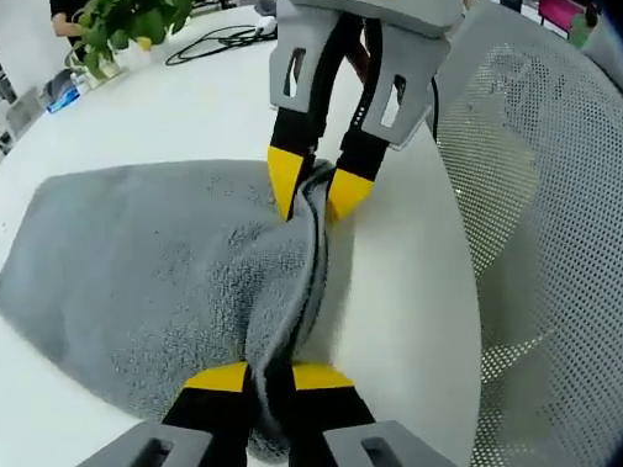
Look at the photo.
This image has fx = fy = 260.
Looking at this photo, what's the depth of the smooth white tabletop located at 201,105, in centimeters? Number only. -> 27.6
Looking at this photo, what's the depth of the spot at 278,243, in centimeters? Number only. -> 13.6
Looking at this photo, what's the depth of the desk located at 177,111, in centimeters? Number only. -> 27.4
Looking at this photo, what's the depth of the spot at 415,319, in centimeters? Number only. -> 13.2
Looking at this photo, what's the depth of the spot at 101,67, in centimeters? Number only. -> 41.4
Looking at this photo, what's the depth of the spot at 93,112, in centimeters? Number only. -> 34.5
